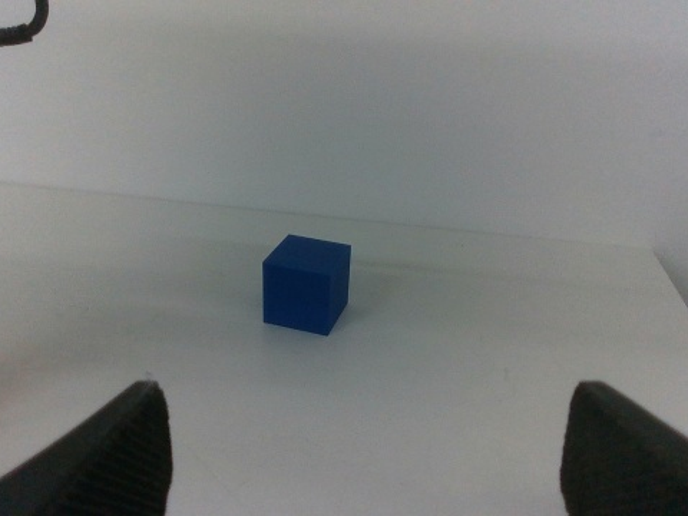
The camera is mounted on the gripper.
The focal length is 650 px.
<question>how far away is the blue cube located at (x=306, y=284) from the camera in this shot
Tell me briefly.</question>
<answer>Roughly 44.6cm.</answer>
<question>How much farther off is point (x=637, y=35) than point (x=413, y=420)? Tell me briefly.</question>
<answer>Around 15.8cm, I think.</answer>
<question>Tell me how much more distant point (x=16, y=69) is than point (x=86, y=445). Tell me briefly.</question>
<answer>Depth difference is 53.7cm.</answer>
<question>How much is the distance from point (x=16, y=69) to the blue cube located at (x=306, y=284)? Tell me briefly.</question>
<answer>That's roughly 40.0cm.</answer>
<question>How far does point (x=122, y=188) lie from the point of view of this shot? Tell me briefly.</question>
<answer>Point (x=122, y=188) sits about 67.0cm away.</answer>
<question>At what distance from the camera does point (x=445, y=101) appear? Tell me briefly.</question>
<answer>Looks like 58.7cm.</answer>
